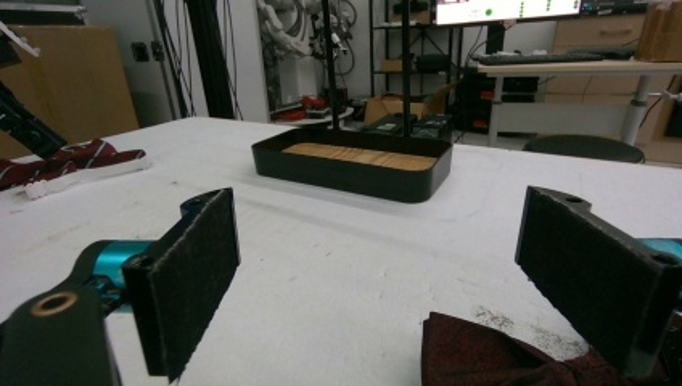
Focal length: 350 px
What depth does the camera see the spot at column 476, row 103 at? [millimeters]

approximately 2647 millimeters

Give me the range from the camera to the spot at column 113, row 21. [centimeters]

approximately 202.8 centimeters

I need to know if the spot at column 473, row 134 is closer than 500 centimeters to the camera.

yes

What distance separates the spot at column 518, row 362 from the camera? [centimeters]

approximately 13.5 centimeters

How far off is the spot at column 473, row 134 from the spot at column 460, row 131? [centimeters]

approximately 10.4 centimeters

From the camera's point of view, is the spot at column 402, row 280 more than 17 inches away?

no

